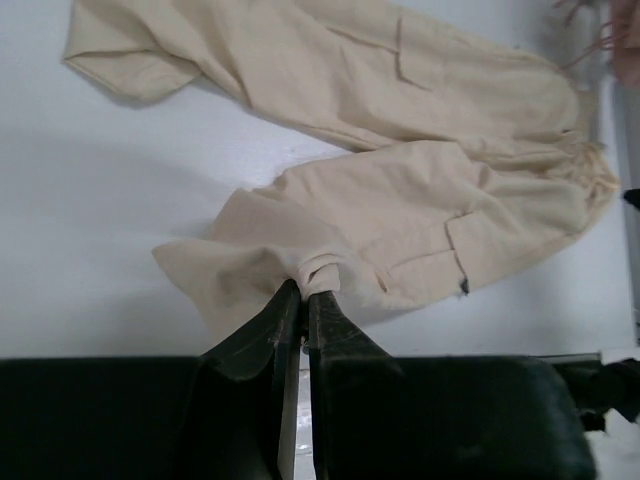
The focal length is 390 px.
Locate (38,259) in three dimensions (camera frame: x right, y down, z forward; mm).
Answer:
(-283, 14, 386)

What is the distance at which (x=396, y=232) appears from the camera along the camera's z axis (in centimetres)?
55.0

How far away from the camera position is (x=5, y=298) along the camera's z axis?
37.1 centimetres

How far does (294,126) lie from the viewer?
50.3cm

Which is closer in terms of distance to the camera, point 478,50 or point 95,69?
point 95,69

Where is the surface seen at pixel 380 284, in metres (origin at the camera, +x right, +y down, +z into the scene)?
(0.078, 0.052, 0.529)

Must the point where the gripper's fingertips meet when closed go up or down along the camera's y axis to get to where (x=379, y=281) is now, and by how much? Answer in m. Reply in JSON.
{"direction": "down", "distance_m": 0.032}

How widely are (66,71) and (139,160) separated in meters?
0.119

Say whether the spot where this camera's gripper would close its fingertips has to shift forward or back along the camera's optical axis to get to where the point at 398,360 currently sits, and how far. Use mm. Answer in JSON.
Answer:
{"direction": "back", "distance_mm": 115}

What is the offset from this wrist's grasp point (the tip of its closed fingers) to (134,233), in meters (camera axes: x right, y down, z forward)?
(-0.198, -0.029, 0.273)

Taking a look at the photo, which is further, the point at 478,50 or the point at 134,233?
the point at 478,50

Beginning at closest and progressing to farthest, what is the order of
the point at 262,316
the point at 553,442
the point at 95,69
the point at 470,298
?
the point at 553,442
the point at 262,316
the point at 95,69
the point at 470,298

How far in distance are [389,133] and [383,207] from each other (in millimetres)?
103

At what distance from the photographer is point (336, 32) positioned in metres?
0.559

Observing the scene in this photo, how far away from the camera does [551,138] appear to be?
0.656 meters

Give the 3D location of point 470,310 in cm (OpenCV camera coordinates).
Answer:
(22.1, 9.7, 58.4)

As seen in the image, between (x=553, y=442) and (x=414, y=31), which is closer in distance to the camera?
(x=553, y=442)

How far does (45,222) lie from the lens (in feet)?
1.286

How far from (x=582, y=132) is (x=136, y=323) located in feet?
2.594

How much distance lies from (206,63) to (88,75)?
0.128 m

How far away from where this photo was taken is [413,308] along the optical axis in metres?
0.542

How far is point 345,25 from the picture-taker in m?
0.563

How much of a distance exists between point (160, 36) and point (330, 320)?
0.457 m

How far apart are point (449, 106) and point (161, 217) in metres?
0.468

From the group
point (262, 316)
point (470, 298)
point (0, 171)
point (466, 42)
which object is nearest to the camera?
point (262, 316)

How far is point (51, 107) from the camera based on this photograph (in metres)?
0.407

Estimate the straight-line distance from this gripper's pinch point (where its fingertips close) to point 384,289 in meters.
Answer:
0.393
